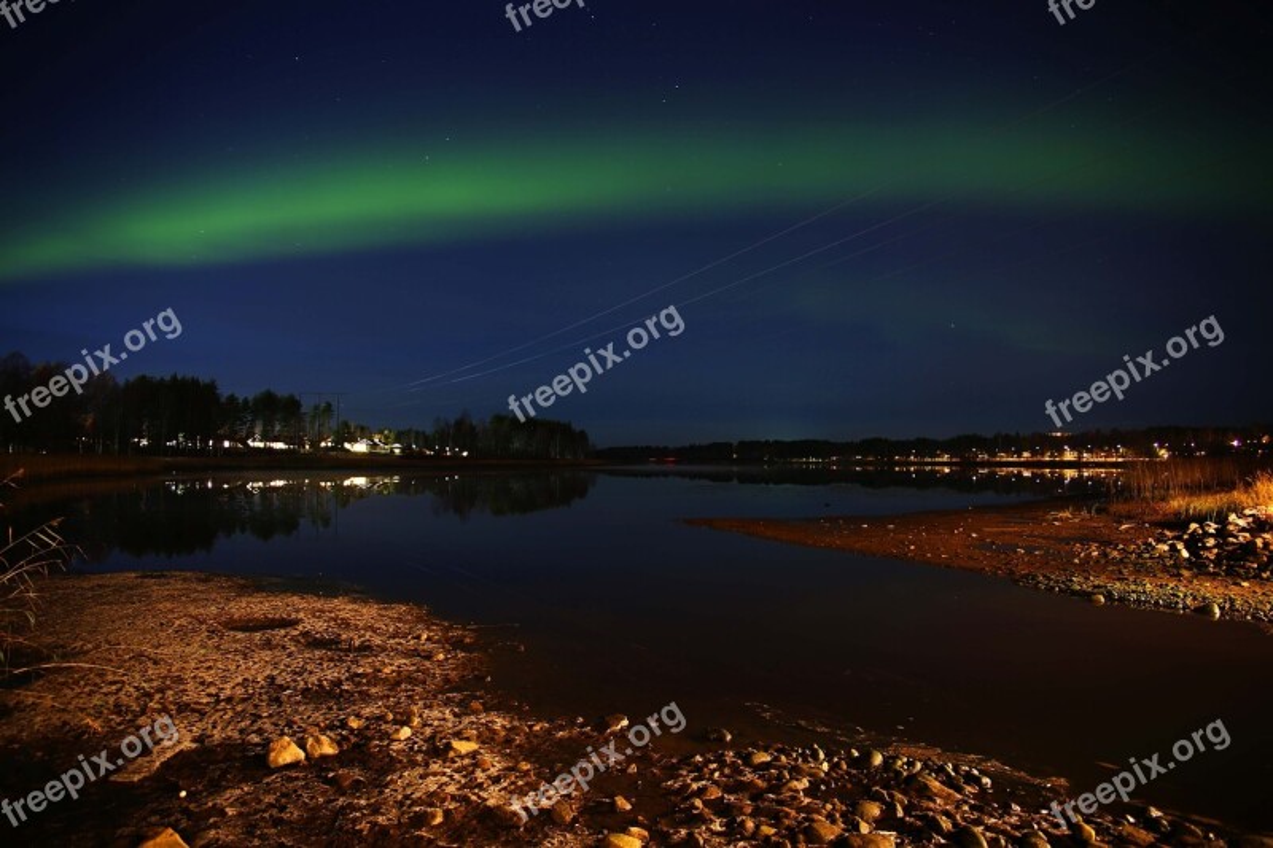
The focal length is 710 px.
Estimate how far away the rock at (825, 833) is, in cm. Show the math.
Edge pixels: (804, 830), (841, 834)
Actual span ≈ 29.5 cm
Span in the image = √((841 - 804)² + (834 - 830)²) = 37 px
Distance from the camera = focal length · actual span / span in the image = 710 · 29.5 / 37 = 566.1 cm
